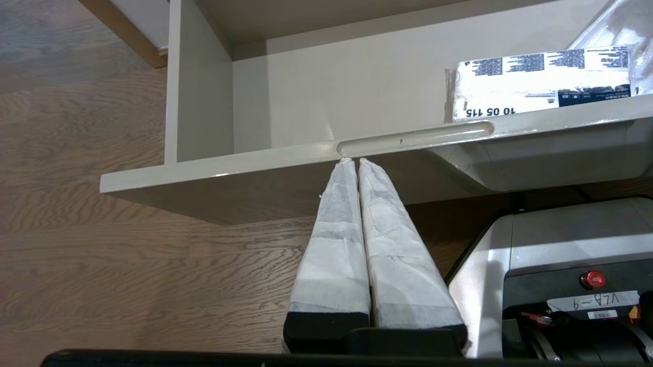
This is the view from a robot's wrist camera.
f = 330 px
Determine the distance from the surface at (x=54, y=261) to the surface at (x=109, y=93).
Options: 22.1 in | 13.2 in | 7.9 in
22.1 in
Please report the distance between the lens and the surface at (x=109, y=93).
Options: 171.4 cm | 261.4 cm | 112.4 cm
112.4 cm
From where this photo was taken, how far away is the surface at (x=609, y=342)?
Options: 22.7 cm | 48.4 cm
48.4 cm
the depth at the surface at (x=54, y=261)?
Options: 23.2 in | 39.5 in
39.5 in
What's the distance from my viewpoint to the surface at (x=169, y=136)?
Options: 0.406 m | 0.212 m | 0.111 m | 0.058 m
0.406 m
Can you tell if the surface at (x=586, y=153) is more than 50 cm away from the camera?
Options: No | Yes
No
